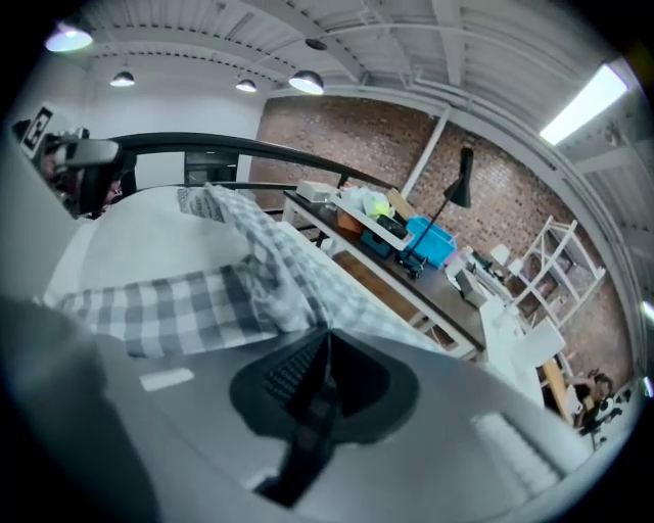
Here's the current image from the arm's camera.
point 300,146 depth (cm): 354
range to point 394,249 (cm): 63
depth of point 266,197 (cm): 504
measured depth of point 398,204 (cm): 90
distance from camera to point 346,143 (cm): 277
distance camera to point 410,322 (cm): 131
